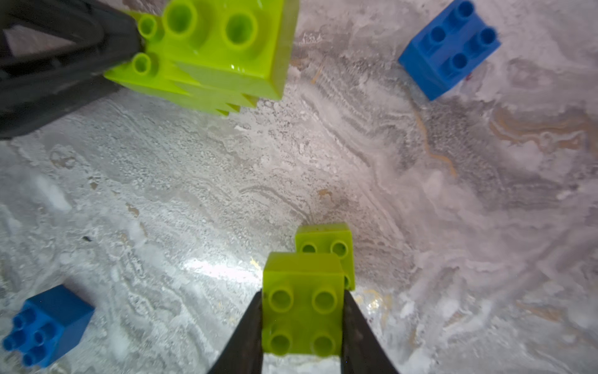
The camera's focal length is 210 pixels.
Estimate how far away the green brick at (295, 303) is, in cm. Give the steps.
Actual size ≈ 3.1 cm
Opposite edges: (262, 303), (343, 305)
Size in pixels = √((343 - 262)² + (305 - 303)²) = 81 px
Depth = focal length · actual size / size in pixels = 210 · 3.1 / 81 = 8.0 cm
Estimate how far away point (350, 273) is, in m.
0.115
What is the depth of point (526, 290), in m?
0.127
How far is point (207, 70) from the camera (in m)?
0.062
